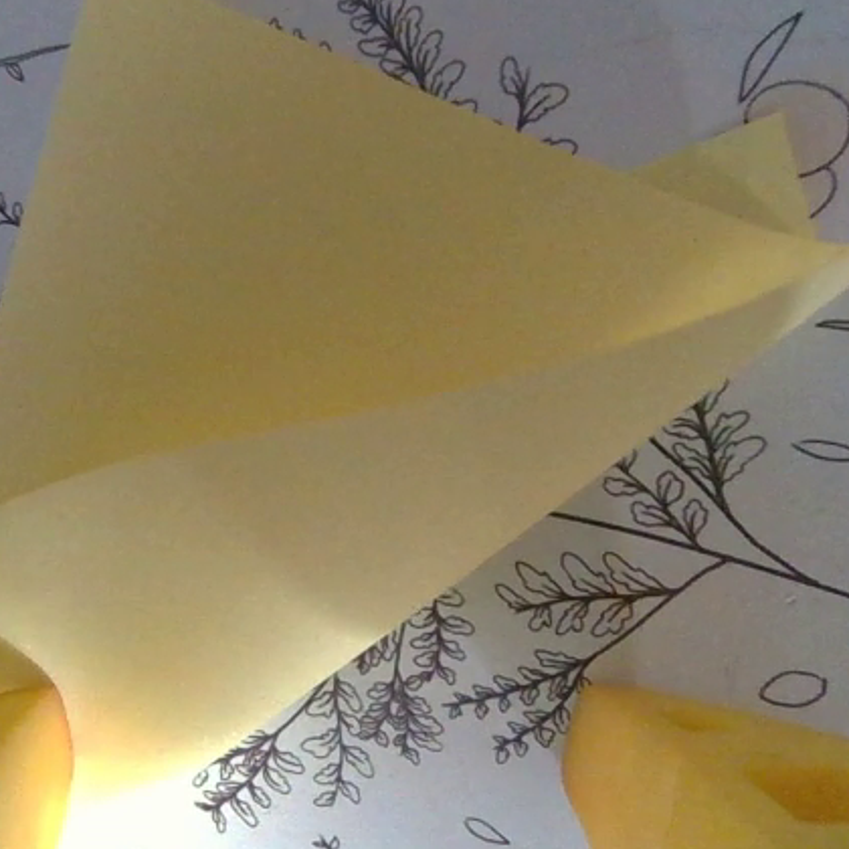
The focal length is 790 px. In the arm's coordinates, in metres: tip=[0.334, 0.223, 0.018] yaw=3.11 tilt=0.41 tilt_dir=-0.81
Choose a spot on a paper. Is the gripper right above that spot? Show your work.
Paper: at (334, 405)
Spot straight below the gripper: (344, 697)
Error right in the image ≈ 0.001 m
Error up in the image ≈ 0.038 m
Image right, in the arm's axes = (cos(yaw), sin(yaw)) = (cos(3.11), sin(3.11)) = (-1.000, 0.032)
Image up, in the arm's axes = (-sin(yaw), cos(yaw)) = (-0.032, -1.000)
Move = error right × image right + error up × image up = 0.001 × (-1.000, 0.032) + 0.038 × (-0.032, -1.000) = (-0.002, -0.038) m
Goal = tip + move = (0.334, 0.223) + (-0.002, -0.038) = (0.332, 0.185) m
Distance to move = √((-0.002)² + (-0.038)²) = 0.038 m
Lined up (within 0.02 m)? 0.038 ≥ 0.02, so no
